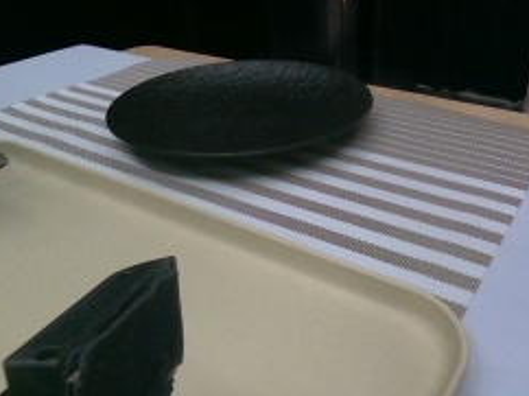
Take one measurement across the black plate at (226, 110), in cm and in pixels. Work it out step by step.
True span ~ 20.3 cm
Opposite edges: (108, 109), (368, 109)
Span in pixels = 368 - 108 = 260 px
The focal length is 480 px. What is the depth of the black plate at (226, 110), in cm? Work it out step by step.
Depth = focal length * true span / span in pixels = 480 * 20.3 / 260 = 37.5 cm
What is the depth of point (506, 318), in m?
0.220
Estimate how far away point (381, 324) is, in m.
0.214
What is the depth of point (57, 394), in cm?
6.1
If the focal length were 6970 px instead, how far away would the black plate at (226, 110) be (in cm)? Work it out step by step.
Depth = focal length * true span / span in pixels = 6970 * 20.3 / 260 = 544.2 cm
